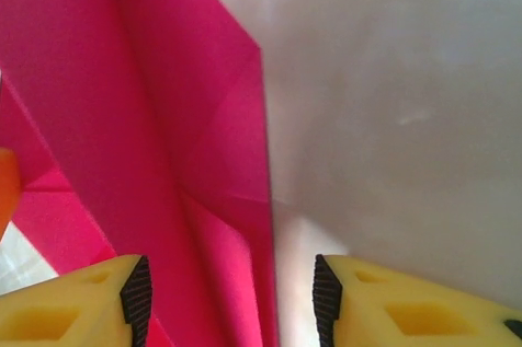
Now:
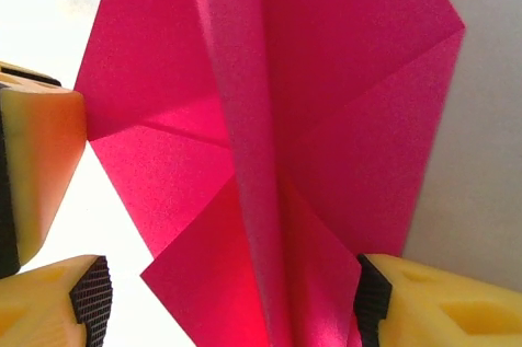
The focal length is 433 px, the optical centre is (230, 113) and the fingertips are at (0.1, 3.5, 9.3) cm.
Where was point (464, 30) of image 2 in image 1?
[260, 49]
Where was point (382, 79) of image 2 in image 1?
[224, 99]
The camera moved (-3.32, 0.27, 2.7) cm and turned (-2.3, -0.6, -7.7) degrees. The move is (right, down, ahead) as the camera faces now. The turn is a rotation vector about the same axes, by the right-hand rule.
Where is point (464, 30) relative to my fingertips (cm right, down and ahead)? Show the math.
In image 1: (260, 49)
Lens distortion: small
Corrected for the turn = (260, 49) rotated by (2.3, 0.6, 7.7) degrees = (274, 36)
Shift in x = 274 - 464 = -190 px
Pixels from centre = 274 - 230 = 44 px
Depth = (focal length * move right - pixels from centre * move ahead) / shift = (433 * (-3.32) - 44 * 2.7) / (-190) = (-1437.56 - 118.8) / (-190) = -1556.36 / (-190) = 8.2 cm
Right of the camera = (x - centre x) * depth / focal length = (464 - 230) * 8.2 / 433 = 4.4 cm
Down from the camera = (y - centre y) * depth / focal length = (30 - 113) * 8.2 / 433 = -1.6 cm
From the fingertips = (right, down, depth) - fingertips = (4.4, -1.6, 8.2) - (0.1, 3.5, 9.3) = (4.3, -5.1, -1.1) cm
Between the fingers? no
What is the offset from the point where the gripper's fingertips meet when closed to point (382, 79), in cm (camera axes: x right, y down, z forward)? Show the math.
In image 1: (224, 99)
Lens distortion: small
Corrected for the turn = (224, 99) rotated by (2.3, 0.6, 7.7) degrees = (232, 81)
Shift in x = 232 - 382 = -150 px
Pixels from centre = 232 - 230 = 2 px
Depth = (focal length * move right - pixels from centre * move ahead) / shift = (433 * (-3.32) - 2 * 2.7) / (-150) = (-1437.56 - 5.4) / (-150) = -1442.96 / (-150) = 9.6 cm
Right of the camera = (x - centre x) * depth / focal length = (382 - 230) * 9.6 / 433 = 3.4 cm
Down from the camera = (y - centre y) * depth / focal length = (79 - 113) * 9.6 / 433 = -0.8 cm
From the fingertips = (right, down, depth) - fingertips = (3.4, -0.8, 9.6) - (0.1, 3.5, 9.3) = (3.3, -4.3, 0.3) cm
Between the fingers? no
